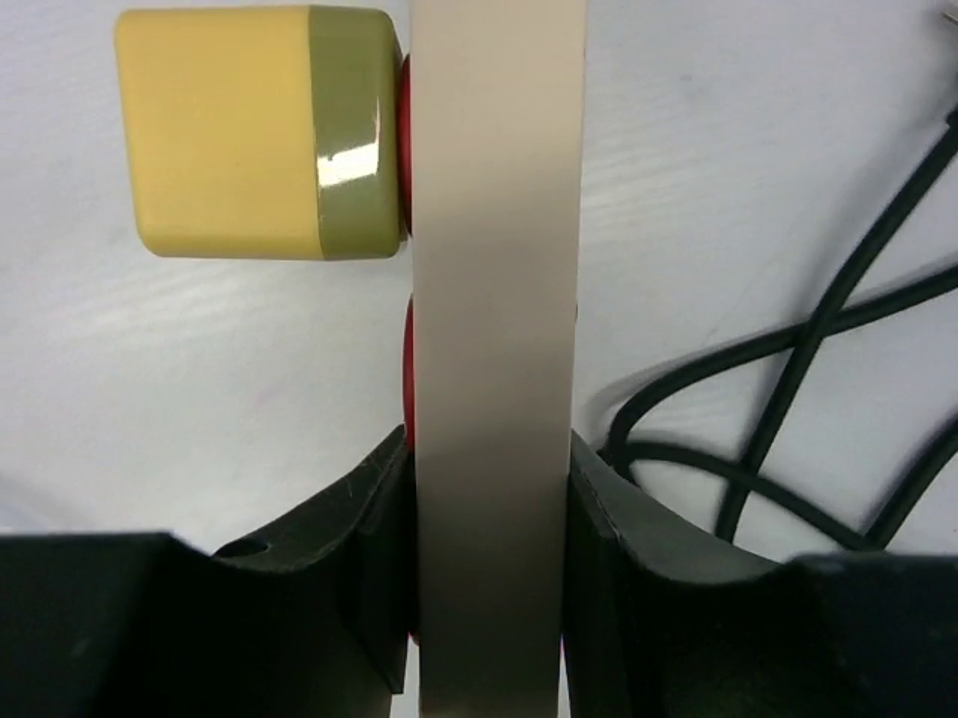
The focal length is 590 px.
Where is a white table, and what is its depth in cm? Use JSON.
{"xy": [180, 388], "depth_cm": 20.6}
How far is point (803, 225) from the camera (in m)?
0.193
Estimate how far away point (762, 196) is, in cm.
19.2
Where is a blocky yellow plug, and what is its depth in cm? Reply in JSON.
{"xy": [256, 127], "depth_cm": 8.8}
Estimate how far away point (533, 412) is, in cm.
10.3
